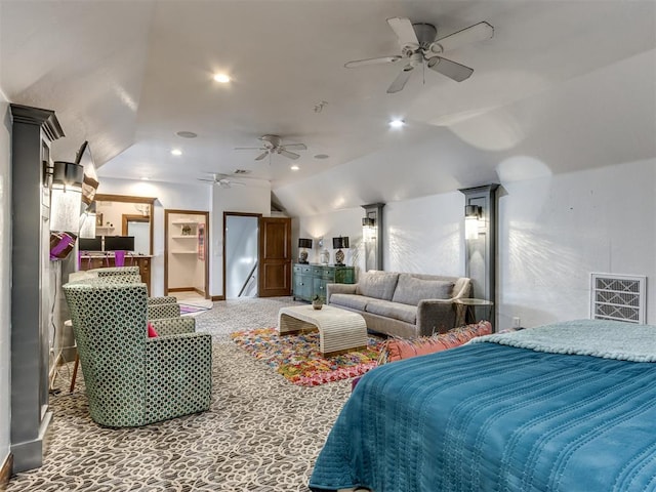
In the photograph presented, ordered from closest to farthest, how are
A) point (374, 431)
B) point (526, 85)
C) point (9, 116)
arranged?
point (374, 431) < point (9, 116) < point (526, 85)

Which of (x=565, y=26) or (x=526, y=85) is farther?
(x=526, y=85)

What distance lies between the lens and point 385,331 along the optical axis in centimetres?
512

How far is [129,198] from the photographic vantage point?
306 inches

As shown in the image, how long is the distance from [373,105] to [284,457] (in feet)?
10.8

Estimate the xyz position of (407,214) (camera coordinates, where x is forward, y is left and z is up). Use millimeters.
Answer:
(6566, -1455, 572)

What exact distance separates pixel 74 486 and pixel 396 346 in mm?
1911

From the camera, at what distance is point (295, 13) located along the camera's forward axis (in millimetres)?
2262

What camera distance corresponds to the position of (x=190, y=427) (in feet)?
8.45

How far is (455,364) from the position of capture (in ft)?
5.02

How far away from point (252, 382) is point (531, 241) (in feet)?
12.4

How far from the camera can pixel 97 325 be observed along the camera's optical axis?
2447 millimetres

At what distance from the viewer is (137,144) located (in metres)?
5.31

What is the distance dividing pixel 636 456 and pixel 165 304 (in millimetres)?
4098

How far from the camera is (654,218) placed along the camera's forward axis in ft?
11.3

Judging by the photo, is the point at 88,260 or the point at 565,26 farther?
the point at 88,260

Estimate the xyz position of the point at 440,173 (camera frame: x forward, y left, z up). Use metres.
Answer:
(5.45, -1.71, 1.10)

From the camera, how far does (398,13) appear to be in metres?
2.29

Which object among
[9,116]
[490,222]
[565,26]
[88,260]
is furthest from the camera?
[88,260]

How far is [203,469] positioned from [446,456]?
1597mm

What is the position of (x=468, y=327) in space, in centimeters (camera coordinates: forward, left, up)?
(226, -89, -51)

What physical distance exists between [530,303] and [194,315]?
18.2ft
